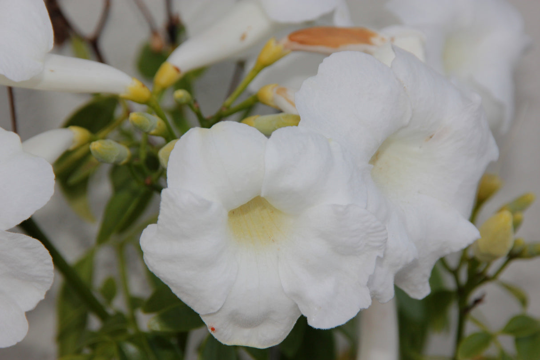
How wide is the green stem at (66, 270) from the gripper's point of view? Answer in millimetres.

about 3 mm

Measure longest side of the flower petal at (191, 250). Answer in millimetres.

about 25 mm

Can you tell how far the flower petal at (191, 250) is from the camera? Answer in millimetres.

about 146 mm

